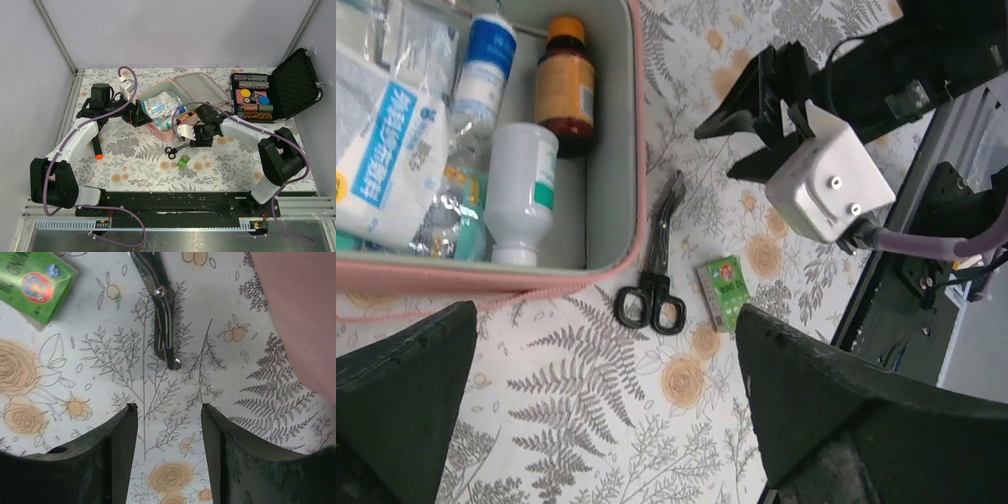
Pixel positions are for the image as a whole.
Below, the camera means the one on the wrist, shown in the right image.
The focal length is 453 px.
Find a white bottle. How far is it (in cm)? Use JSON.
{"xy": [520, 189], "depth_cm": 29.0}
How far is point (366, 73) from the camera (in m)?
0.255
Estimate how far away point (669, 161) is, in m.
0.407
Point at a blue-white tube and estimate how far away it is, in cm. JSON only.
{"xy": [485, 62], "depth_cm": 31.0}
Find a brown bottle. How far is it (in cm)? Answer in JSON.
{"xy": [565, 84], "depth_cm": 32.2}
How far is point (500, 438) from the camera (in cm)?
30.0
